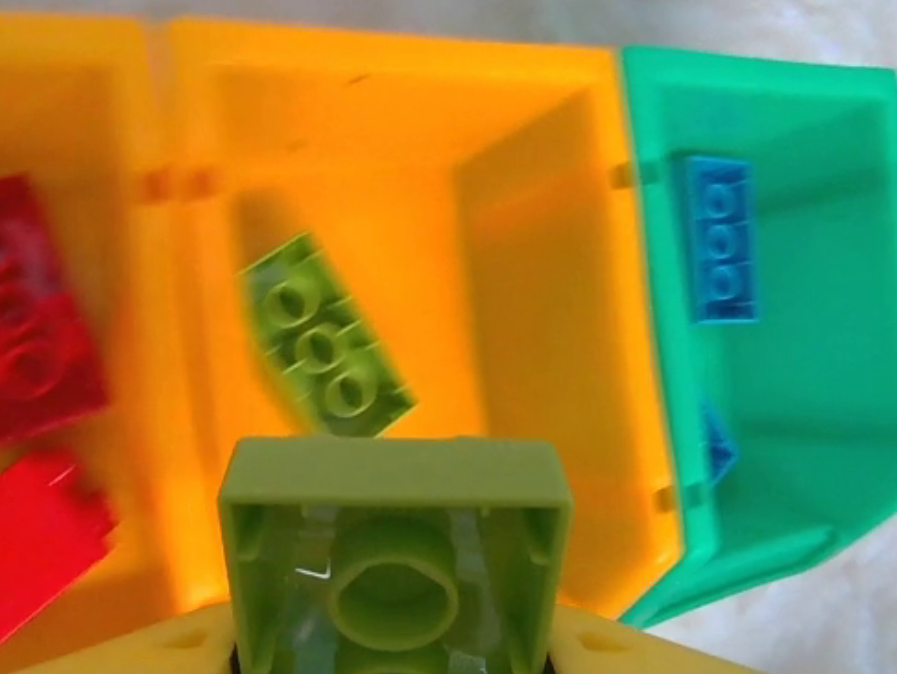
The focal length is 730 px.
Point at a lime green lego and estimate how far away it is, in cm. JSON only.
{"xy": [392, 562], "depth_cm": 7.0}
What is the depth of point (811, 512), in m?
0.279
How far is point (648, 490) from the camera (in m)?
0.195
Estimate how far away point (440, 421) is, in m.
0.254
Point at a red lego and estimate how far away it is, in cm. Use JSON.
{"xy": [26, 353], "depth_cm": 18.4}
